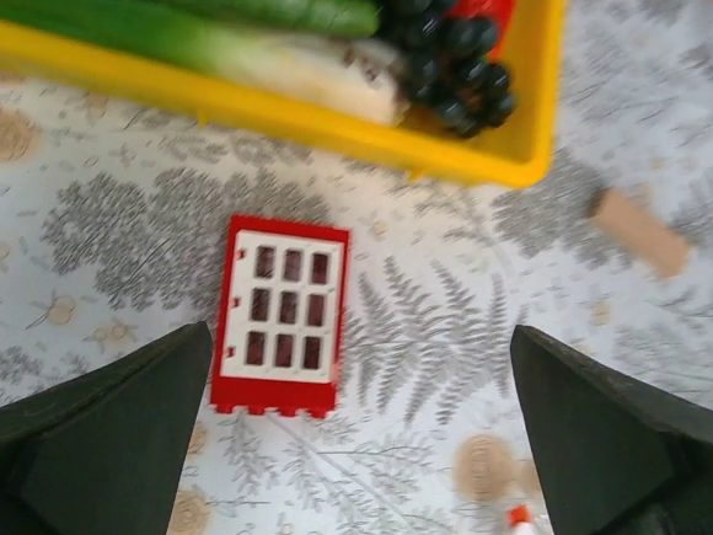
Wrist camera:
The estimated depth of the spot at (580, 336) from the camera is 347 mm.
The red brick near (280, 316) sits 269 mm from the camera.
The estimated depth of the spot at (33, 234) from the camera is 278 mm.
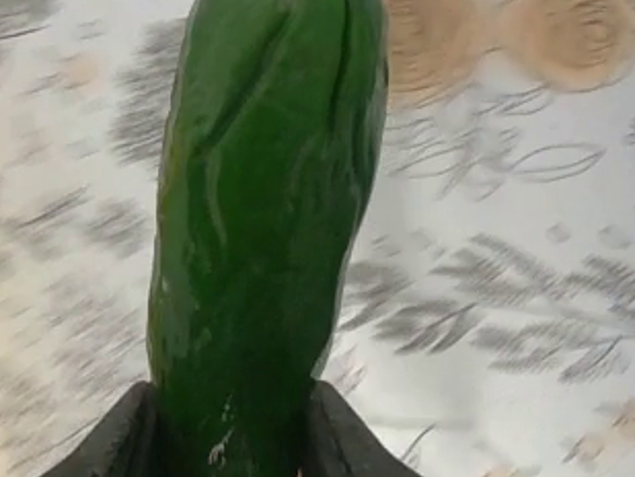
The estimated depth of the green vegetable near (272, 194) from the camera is 103 mm.
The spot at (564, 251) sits 232 mm from the camera.
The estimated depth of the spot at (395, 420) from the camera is 257 mm.
